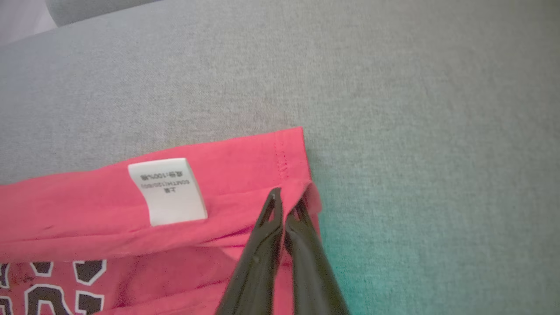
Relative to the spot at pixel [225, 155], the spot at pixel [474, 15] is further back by 0.026 metres.
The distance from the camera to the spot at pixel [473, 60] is 0.160 metres.
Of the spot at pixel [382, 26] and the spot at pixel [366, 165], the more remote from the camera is the spot at pixel [382, 26].
